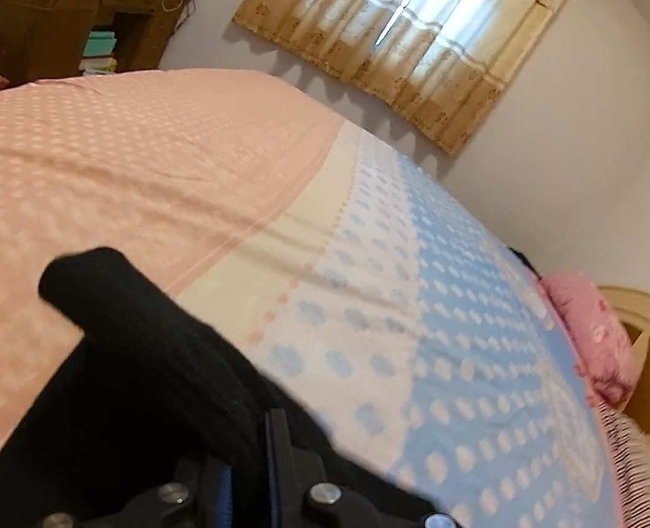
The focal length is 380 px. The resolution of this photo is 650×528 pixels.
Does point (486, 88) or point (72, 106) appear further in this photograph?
point (486, 88)

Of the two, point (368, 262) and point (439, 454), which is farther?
point (368, 262)

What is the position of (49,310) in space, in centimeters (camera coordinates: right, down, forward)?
(-15.6, 2.2, 17.0)

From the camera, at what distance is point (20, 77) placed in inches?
41.78

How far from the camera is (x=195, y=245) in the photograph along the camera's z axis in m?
0.303

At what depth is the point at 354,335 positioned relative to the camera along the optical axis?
35.7 centimetres

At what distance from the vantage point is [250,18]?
184.5 centimetres

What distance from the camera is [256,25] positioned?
6.108ft

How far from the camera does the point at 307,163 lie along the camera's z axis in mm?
651

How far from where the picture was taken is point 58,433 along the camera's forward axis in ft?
0.375

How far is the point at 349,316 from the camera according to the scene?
37.6cm

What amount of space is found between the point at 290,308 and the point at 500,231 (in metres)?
2.291

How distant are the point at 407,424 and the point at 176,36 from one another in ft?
8.268

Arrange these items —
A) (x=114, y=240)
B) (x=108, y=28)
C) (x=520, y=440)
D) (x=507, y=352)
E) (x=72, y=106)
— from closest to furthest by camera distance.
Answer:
(x=114, y=240), (x=72, y=106), (x=520, y=440), (x=507, y=352), (x=108, y=28)

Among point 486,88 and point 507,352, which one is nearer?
point 507,352

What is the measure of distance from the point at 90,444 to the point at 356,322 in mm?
288

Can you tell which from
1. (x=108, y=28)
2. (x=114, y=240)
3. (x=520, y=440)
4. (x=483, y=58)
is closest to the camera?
(x=114, y=240)

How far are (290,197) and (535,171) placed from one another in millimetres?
2151

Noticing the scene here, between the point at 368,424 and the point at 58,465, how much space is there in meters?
0.234

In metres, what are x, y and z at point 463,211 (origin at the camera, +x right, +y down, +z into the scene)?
(0.545, -0.217, 1.388)

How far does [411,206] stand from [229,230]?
2.019ft

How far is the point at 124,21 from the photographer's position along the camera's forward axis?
1.558m

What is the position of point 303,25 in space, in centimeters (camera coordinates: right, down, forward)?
(-4.7, -138.7, 184.5)
